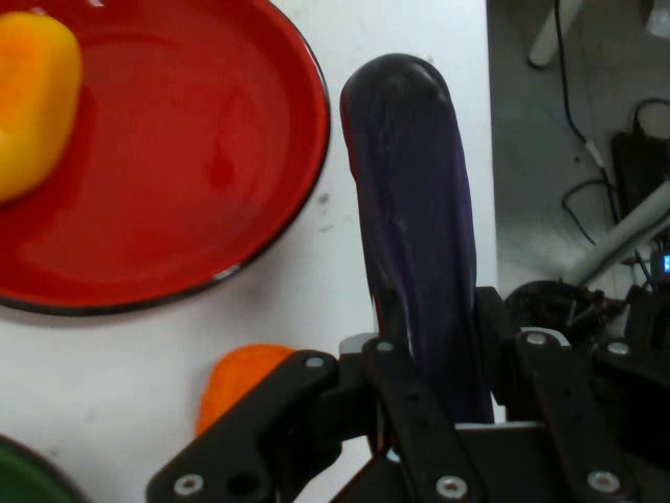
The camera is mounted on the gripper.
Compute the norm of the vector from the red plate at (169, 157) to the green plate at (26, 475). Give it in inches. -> 7.1 in.
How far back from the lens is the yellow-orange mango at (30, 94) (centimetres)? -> 31.3 cm.
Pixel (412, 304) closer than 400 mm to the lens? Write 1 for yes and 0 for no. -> 1
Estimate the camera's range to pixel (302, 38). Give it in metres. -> 0.374 m.
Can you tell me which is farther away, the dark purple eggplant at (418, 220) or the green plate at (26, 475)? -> The green plate.
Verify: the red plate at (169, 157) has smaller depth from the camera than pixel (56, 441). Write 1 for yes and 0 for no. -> 0
